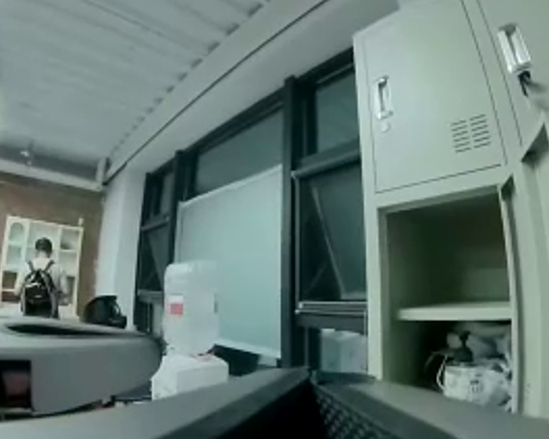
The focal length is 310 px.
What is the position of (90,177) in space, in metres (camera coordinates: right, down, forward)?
(-2.470, -0.543, 3.938)

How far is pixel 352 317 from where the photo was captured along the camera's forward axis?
139.5cm

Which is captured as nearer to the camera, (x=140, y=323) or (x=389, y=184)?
(x=389, y=184)

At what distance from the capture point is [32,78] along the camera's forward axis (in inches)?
90.25

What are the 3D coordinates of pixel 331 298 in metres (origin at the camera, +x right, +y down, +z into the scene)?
(0.329, 0.465, 1.783)

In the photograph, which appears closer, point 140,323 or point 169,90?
point 169,90

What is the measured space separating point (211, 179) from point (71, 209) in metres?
2.316

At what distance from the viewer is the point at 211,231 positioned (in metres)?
2.466

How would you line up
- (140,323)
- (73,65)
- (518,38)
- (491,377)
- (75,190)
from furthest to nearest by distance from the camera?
(75,190) > (140,323) > (73,65) > (491,377) > (518,38)

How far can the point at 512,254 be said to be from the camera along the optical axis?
399 millimetres

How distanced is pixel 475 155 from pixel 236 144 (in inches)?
87.73

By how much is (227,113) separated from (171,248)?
4.348 feet

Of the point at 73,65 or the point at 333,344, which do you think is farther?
the point at 73,65

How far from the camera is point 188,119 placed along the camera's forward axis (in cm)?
255.2

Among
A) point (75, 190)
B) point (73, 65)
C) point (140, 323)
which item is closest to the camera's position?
point (73, 65)

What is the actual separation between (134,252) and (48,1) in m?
2.567

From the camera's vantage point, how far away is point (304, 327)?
5.466ft

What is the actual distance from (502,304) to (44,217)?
14.819 feet

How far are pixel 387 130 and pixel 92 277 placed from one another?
4164 millimetres

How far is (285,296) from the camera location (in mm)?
1647

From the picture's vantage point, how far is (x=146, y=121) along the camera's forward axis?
295.8 centimetres

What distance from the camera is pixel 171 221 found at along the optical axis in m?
2.921

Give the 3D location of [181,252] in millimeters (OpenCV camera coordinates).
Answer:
(-834, 299, 2796)
